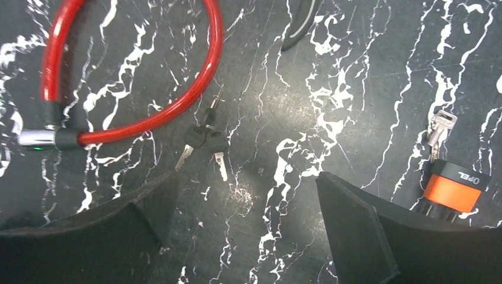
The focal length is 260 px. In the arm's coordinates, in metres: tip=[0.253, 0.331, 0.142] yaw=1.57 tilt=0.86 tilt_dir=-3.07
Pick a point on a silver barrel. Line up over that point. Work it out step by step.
Silver barrel: pixel (36, 139)
Where the gripper would land: (252, 158)
Offset right in the picture ≈ -0.218 m
Offset up in the picture ≈ 0.022 m
Picture right, in the arm's axes = (cos(yaw), sin(yaw)) = (cos(1.57), sin(1.57)) = (0.001, 1.000)
Picture up, in the arm's axes = (-sin(yaw), cos(yaw)) = (-1.000, 0.001)
Move = offset right × picture right + offset up × picture up = -0.218 × (0.001, 1.000) + 0.022 × (-1.000, 0.001) = (-0.022, -0.218) m
Target = tip + move = (0.253, 0.331) + (-0.022, -0.218) = (0.231, 0.113) m
Length of the move = √((-0.022)² + (-0.218)²) = 0.219 m
Lined up before the move (within 0.02 m)? 0.219 ≥ 0.02, so no
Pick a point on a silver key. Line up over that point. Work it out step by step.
Silver key: pixel (439, 126)
Where the gripper would land: (252, 158)
Offset right in the picture ≈ 0.187 m
Offset up in the picture ≈ 0.031 m
Picture right, in the arm's axes = (cos(yaw), sin(yaw)) = (cos(1.57), sin(1.57)) = (0.001, 1.000)
Picture up, in the arm's axes = (-sin(yaw), cos(yaw)) = (-1.000, 0.001)
Move = offset right × picture right + offset up × picture up = 0.187 × (0.001, 1.000) + 0.031 × (-1.000, 0.001) = (-0.031, 0.187) m
Target = tip + move = (0.253, 0.331) + (-0.031, 0.187) = (0.222, 0.518) m
Length of the move = √((-0.031)² + 0.187²) = 0.190 m
Lined up before the move (within 0.02 m)? 0.190 ≥ 0.02, so no
